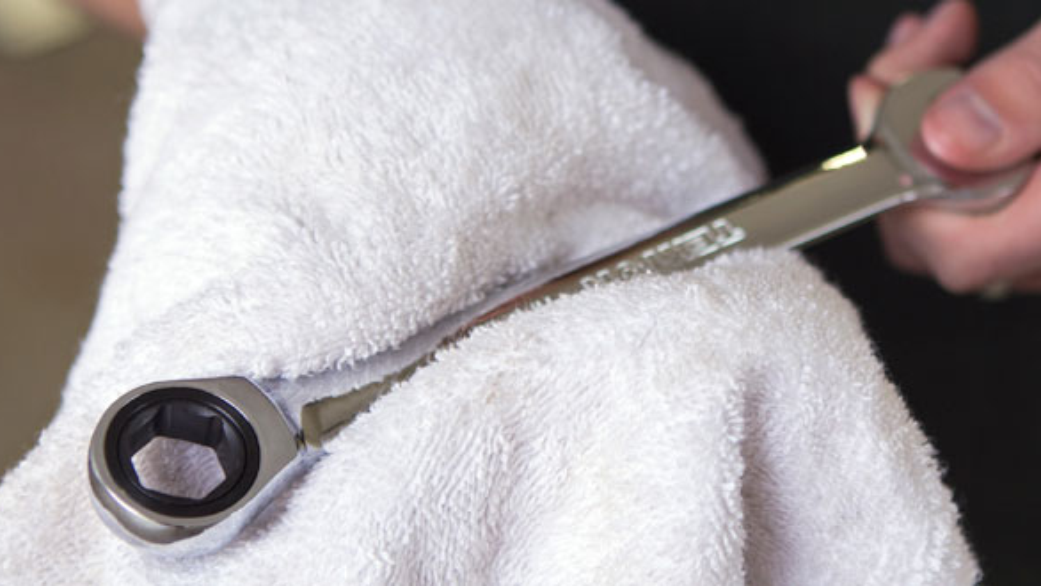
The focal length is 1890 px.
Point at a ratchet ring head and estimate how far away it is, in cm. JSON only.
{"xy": [212, 427], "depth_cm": 39.9}
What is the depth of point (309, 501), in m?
0.402
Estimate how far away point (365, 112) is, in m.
0.454
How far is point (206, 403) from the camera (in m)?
0.398
